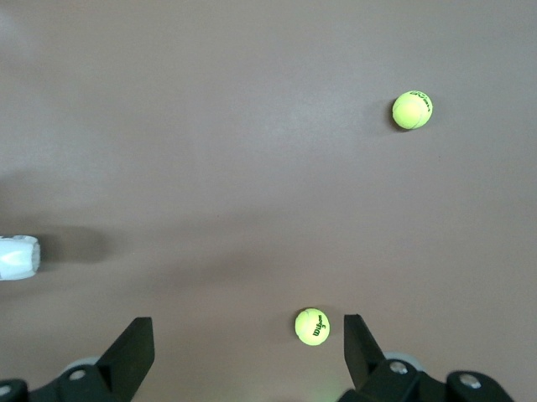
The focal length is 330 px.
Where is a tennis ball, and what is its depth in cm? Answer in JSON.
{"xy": [413, 106], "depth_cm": 56.7}
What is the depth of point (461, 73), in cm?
60.6
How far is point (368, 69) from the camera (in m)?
0.606
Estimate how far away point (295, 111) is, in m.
0.617
